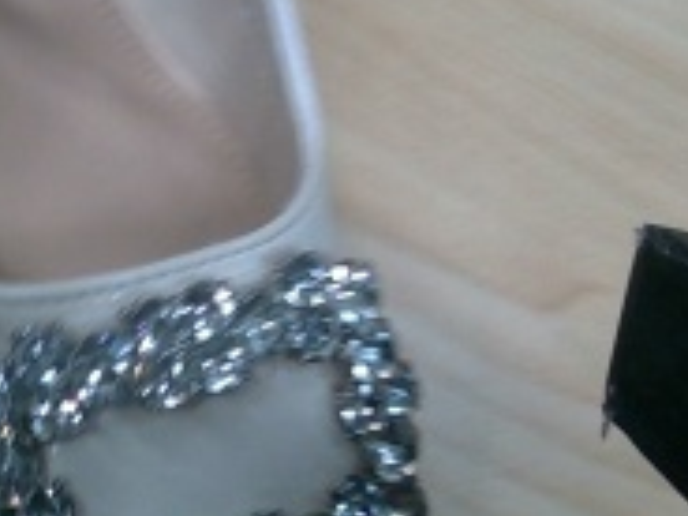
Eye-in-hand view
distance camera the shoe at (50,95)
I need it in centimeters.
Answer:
14.5 cm or so.
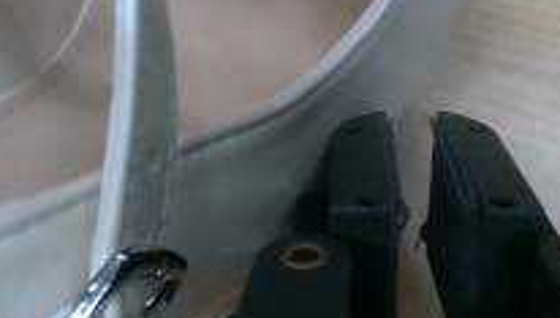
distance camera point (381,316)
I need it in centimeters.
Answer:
7.6 cm or so.
